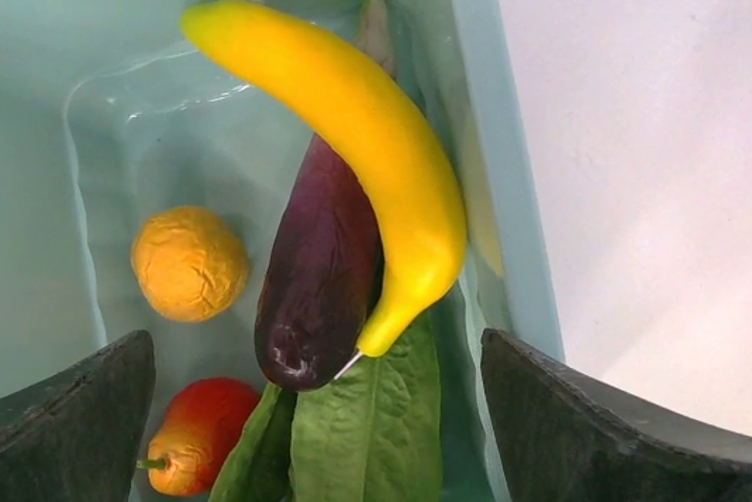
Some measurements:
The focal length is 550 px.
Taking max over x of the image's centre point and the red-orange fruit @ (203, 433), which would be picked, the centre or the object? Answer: the centre
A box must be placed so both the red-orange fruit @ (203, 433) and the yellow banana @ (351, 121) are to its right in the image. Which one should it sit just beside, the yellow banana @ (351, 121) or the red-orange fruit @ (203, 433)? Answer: the red-orange fruit
